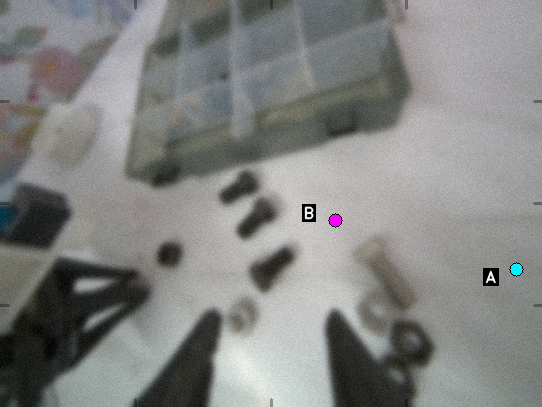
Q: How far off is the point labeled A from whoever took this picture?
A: about 0.161 metres
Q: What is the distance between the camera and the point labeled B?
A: about 0.212 metres
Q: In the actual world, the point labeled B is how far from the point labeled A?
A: about 0.124 metres
